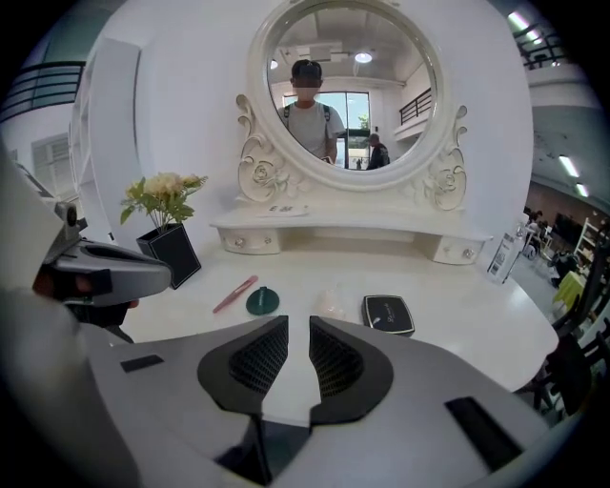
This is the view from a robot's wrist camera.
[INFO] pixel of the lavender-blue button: No lavender-blue button visible.
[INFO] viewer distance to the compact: 17.0 centimeters.
